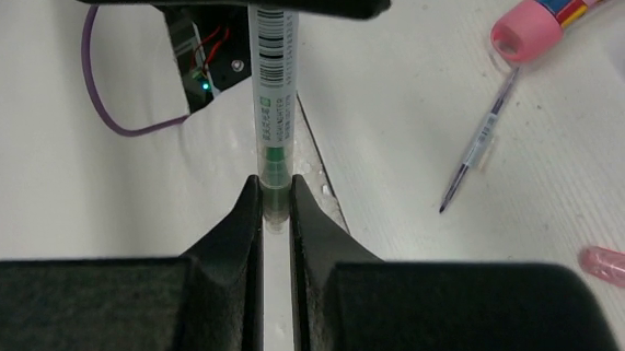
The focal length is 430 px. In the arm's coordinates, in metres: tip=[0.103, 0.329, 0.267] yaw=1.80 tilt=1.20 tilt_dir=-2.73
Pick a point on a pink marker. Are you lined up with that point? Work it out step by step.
Pink marker: pixel (559, 2)
Spot straight below the gripper: (406, 214)
Gap right in the image ≈ 0.134 m
Gap up in the image ≈ 0.151 m
Image right, in the arm's axes = (cos(yaw), sin(yaw)) = (cos(1.80), sin(1.80)) = (-0.227, 0.974)
Image up, in the arm's axes = (-sin(yaw), cos(yaw)) = (-0.974, -0.227)
Move = gap right × image right + gap up × image up = 0.134 × (-0.227, 0.974) + 0.151 × (-0.974, -0.227) = (-0.177, 0.096) m
Goal = tip + move = (0.103, 0.329) + (-0.177, 0.096) = (-0.074, 0.425) m
Distance to move = √((-0.177)² + 0.096²) = 0.201 m
Lined up (within 0.02 m)? 0.201 ≥ 0.02, so no
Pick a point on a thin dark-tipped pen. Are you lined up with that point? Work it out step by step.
Thin dark-tipped pen: pixel (481, 144)
Spot straight below the gripper: (406, 214)
Gap right in the image ≈ 0.066 m
Gap up in the image ≈ 0.054 m
Image right, in the arm's axes = (cos(yaw), sin(yaw)) = (cos(1.80), sin(1.80)) = (-0.227, 0.974)
Image up, in the arm's axes = (-sin(yaw), cos(yaw)) = (-0.974, -0.227)
Move = gap right × image right + gap up × image up = 0.066 × (-0.227, 0.974) + 0.054 × (-0.974, -0.227) = (-0.068, 0.052) m
Goal = tip + move = (0.103, 0.329) + (-0.068, 0.052) = (0.035, 0.381) m
Distance to move = √((-0.068)² + 0.052²) = 0.086 m
Lined up (within 0.02 m)? 0.086 ≥ 0.02, so no
